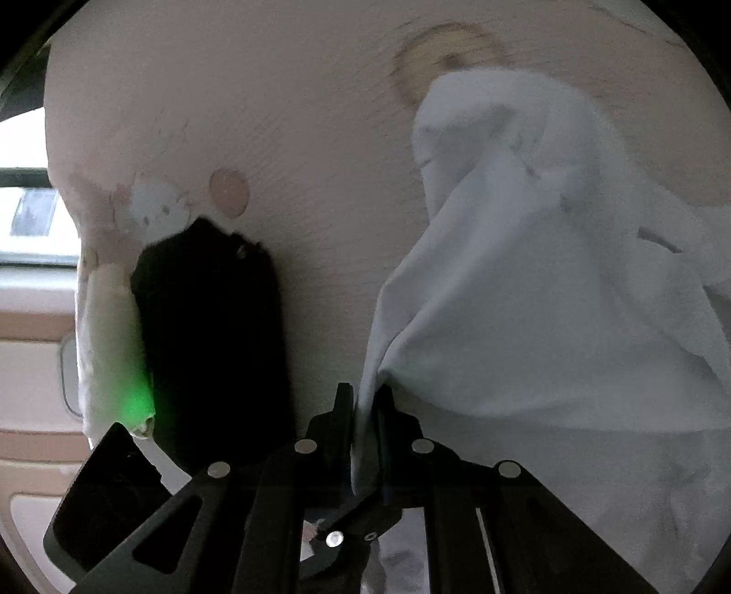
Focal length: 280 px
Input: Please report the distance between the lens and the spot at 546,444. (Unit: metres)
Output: 0.125 metres.
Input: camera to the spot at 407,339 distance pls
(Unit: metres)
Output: 0.135 metres.
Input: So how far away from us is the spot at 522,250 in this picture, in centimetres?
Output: 10.7 centimetres.
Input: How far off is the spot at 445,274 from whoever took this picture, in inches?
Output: 5.0 inches.
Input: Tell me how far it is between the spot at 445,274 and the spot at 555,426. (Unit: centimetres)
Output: 10.6 centimetres.
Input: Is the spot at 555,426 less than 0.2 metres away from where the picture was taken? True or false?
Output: True.
